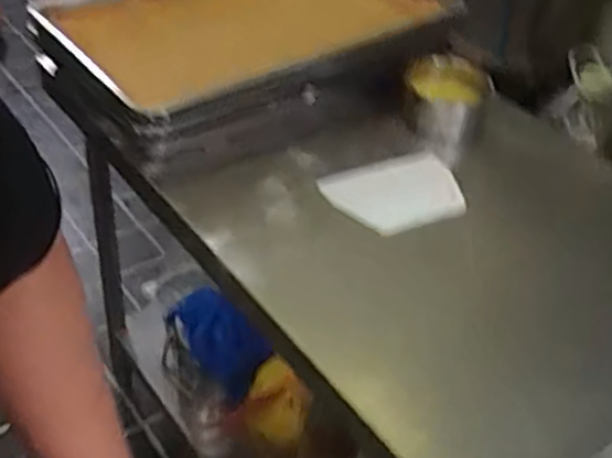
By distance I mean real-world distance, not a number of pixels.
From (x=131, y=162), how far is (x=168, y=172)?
0.181ft

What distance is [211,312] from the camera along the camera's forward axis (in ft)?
4.256

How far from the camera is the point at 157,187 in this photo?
0.987m

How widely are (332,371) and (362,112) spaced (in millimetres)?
474

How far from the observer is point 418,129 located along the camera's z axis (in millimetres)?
1116

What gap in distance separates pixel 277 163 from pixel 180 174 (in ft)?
0.414

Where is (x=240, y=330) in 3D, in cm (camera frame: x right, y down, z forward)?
(-10.5, 16.5, 125.0)

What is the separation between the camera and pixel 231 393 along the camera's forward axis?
1.291 metres

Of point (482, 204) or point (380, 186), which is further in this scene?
point (482, 204)

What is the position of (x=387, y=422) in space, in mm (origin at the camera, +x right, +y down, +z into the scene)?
(80, 189, 751)

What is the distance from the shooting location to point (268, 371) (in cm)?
119.7

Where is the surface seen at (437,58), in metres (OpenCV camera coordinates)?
(0.201, -0.261, 1.173)

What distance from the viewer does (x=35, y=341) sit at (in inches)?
18.02

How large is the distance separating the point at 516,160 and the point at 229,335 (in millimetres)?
535

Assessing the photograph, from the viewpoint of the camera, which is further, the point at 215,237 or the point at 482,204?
the point at 482,204

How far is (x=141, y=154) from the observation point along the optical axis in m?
1.008

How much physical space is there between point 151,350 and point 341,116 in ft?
2.013

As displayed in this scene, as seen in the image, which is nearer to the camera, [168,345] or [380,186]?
[380,186]

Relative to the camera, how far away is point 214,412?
4.446 ft

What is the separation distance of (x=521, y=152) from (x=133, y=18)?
3.511 feet

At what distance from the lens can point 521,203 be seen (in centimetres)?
112.4

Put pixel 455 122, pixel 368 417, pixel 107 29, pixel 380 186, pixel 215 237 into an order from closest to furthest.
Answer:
pixel 368 417 < pixel 215 237 < pixel 380 186 < pixel 455 122 < pixel 107 29

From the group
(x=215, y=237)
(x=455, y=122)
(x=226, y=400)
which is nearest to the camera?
(x=215, y=237)
